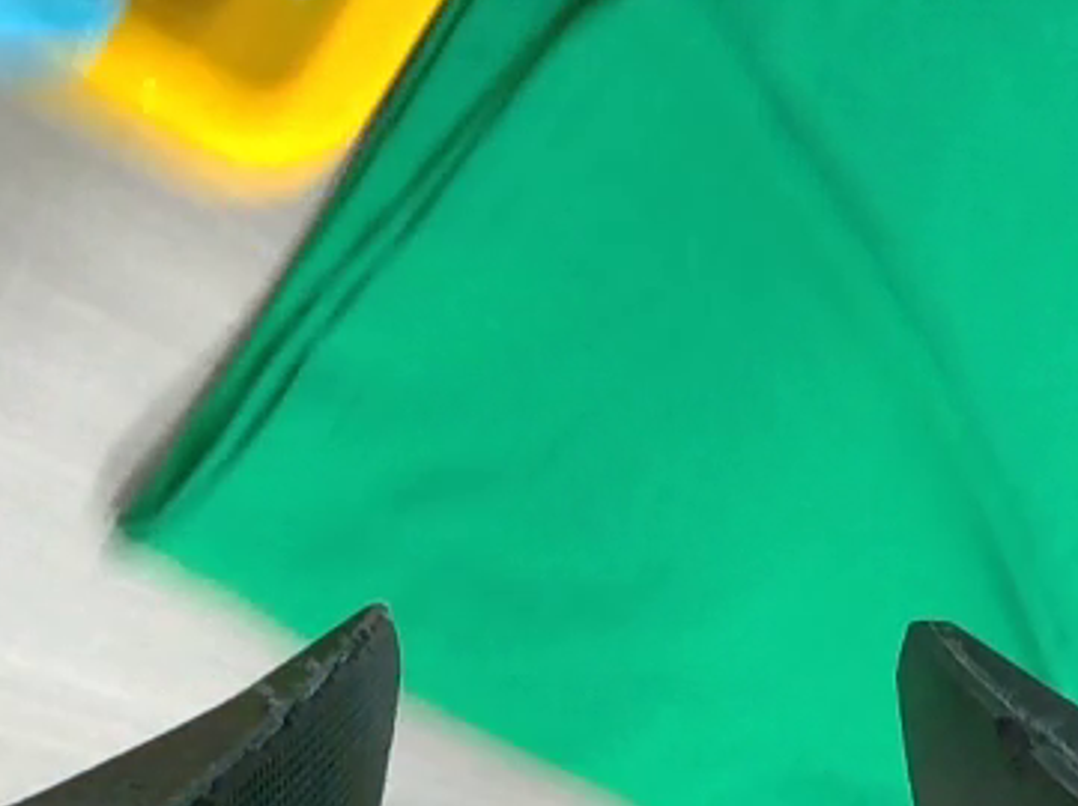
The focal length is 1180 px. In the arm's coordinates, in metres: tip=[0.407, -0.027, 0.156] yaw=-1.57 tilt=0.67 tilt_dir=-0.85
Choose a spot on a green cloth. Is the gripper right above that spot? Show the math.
Green cloth: pixel (736, 326)
Spot straight below the gripper: (333, 330)
Error right in the image ≈ 0.106 m
Error up in the image ≈ -0.016 m
Image right, in the arm's axes = (cos(yaw), sin(yaw)) = (cos(-1.57), sin(-1.57)) = (0.001, -1.000)
Image up, in the arm's axes = (-sin(yaw), cos(yaw)) = (1.000, 0.001)
Move = error right · image right + error up · image up = 0.106 · (0.001, -1.000) + (-0.016) · (1.000, 0.001) = (-0.016, -0.106) m
New position = tip + move = (0.407, -0.027) + (-0.016, -0.106) = (0.391, -0.133) m
Distance to move = √((-0.016)² + (-0.106)²) = 0.107 m
Lined up (within 0.02 m)? 0.107 ≥ 0.02, so no
